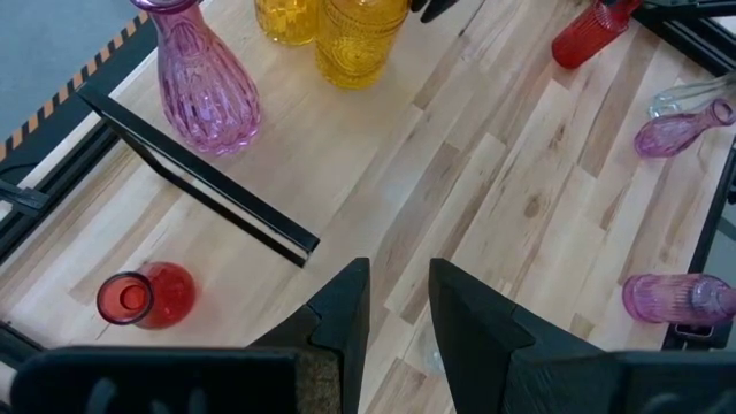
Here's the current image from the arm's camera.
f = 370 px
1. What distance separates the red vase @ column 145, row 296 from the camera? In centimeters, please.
Around 31.3 cm.
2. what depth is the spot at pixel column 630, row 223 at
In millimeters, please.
Somewhere near 537 mm.
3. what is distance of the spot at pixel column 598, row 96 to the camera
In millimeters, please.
The spot at pixel column 598, row 96 sits about 575 mm away.
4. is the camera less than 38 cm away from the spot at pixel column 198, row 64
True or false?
true
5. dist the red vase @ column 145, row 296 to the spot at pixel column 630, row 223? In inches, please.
24.2 in
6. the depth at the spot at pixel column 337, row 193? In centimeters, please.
31.2 cm, roughly.
